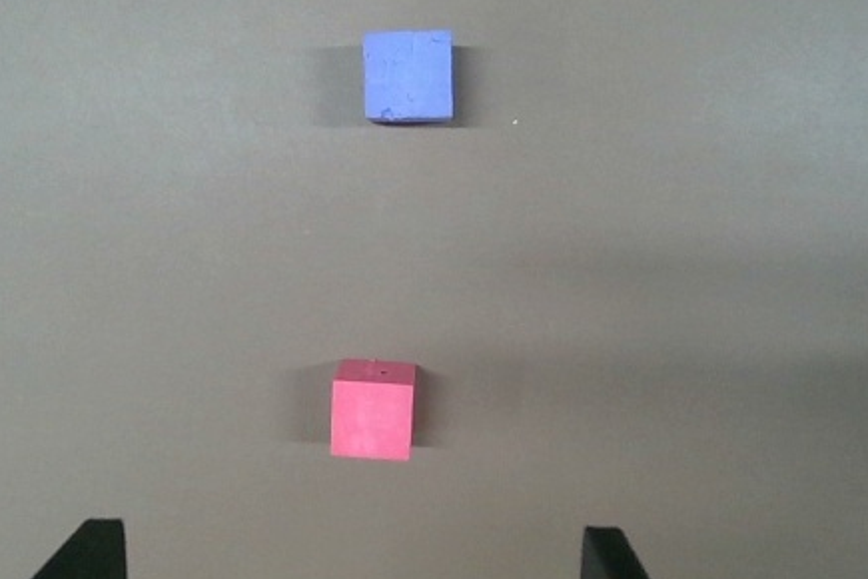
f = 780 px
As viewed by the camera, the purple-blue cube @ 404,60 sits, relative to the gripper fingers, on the right.
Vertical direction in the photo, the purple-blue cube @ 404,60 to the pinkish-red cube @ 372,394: down.
